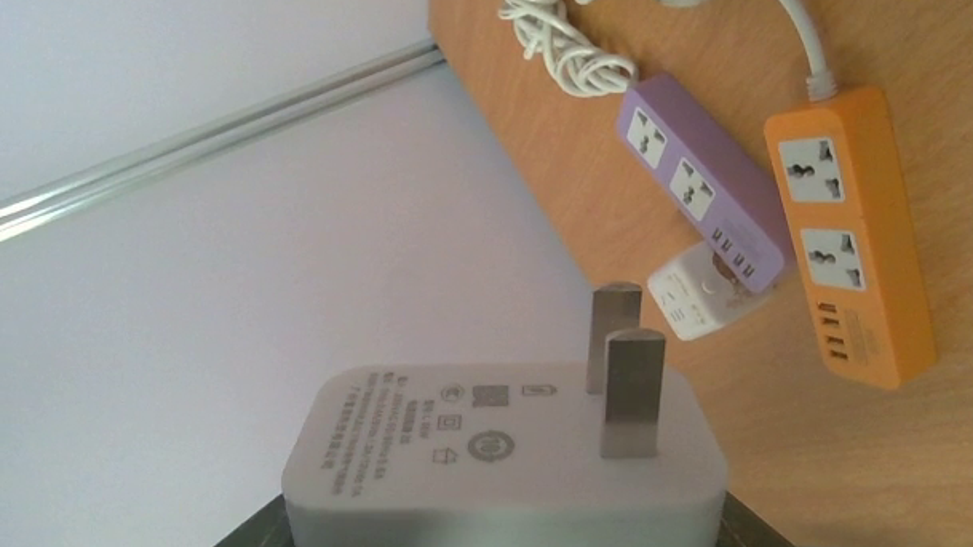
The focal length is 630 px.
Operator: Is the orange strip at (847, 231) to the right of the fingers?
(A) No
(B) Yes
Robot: B
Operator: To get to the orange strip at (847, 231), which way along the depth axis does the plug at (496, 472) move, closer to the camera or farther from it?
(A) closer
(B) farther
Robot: B
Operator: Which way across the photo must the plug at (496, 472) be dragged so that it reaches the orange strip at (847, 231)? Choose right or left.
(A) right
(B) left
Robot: A
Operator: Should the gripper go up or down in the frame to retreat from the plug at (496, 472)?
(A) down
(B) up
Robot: A
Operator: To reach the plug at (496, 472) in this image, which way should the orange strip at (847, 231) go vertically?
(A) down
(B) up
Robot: A
